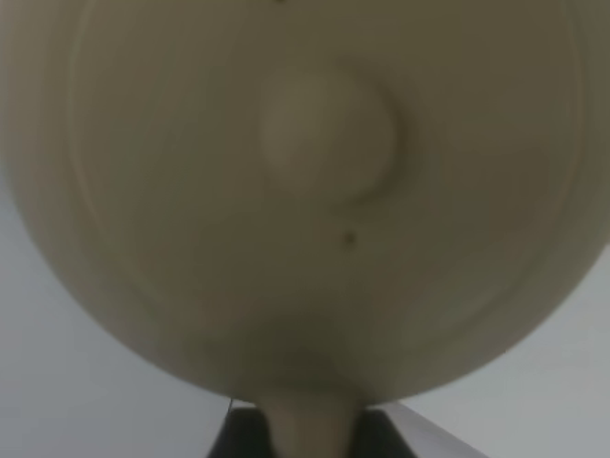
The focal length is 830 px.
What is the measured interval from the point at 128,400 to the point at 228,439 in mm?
315

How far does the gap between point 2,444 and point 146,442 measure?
7.0cm

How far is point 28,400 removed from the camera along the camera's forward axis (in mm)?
379

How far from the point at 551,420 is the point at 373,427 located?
0.394m

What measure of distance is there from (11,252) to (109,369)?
0.075 metres

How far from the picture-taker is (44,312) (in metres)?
0.378

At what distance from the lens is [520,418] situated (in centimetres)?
47.9

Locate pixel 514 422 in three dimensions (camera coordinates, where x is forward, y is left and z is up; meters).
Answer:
(0.487, -0.121, -0.112)

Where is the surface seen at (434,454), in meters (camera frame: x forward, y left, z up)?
(0.518, -0.080, -0.139)

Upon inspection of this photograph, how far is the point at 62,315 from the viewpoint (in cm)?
38.3

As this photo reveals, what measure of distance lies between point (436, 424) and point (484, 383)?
72mm

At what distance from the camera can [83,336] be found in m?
0.389

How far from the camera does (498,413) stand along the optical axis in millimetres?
479

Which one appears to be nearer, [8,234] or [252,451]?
[252,451]

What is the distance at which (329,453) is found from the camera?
10.4 centimetres

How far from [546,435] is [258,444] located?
424 millimetres

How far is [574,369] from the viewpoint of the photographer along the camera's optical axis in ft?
1.360

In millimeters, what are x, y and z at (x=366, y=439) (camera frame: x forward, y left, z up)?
(106, -8, -27)

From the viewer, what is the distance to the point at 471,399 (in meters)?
0.470
